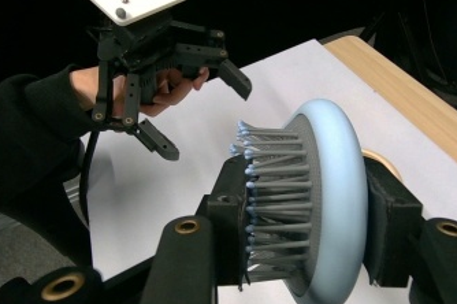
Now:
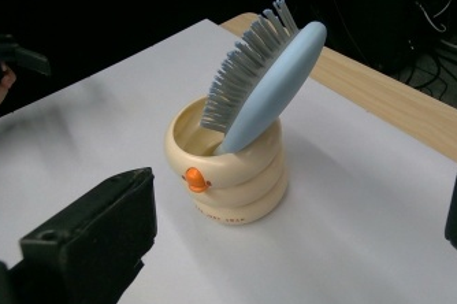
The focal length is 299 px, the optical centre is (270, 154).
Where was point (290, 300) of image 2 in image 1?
out of view
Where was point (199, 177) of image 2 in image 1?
hidden
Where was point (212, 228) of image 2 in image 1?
hidden
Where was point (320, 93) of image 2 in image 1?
[423, 144]
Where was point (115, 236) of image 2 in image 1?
on the gripper
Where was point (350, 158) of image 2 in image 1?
[447, 216]
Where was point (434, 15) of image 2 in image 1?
out of view
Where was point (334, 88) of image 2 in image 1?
[433, 137]
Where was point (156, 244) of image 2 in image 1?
hidden
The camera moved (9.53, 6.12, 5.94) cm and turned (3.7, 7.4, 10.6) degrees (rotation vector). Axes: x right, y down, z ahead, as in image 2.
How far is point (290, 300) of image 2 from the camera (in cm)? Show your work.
Same point in image 1: out of view, so can't triangulate
Depth by eye ≈ 24.9 cm
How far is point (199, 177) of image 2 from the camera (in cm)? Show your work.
Same point in image 1: hidden, so can't triangulate
Depth by eye ≈ 22.8 cm
